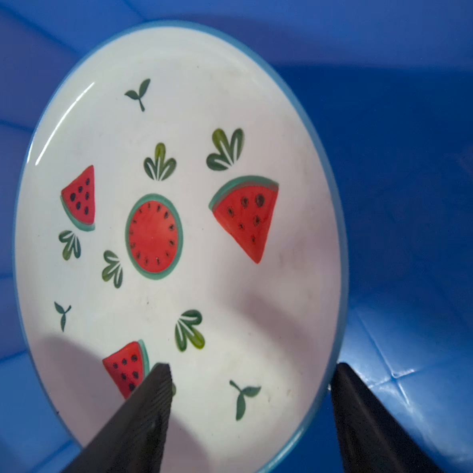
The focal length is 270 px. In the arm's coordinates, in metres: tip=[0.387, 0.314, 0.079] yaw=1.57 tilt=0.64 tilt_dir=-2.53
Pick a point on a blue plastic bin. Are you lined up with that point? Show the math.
Blue plastic bin: at (470, 100)
Going straight down, the gripper lands at: (265, 360)
Error right in the image ≈ 0.082 m
Error up in the image ≈ 0.101 m
Image right, in the arm's axes = (cos(yaw), sin(yaw)) = (cos(1.57), sin(1.57)) = (0.001, 1.000)
Image up, in the arm's axes = (-sin(yaw), cos(yaw)) = (-1.000, 0.001)
Move = error right * image right + error up * image up = 0.082 * (0.001, 1.000) + 0.101 * (-1.000, 0.001) = (-0.101, 0.082) m
Goal = tip + move = (0.387, 0.314) + (-0.101, 0.082) = (0.286, 0.396) m
Length of the move = sqrt((-0.101)^2 + 0.082^2) = 0.130 m
Lined up (within 0.02 m)? 0.130 >= 0.02, so no
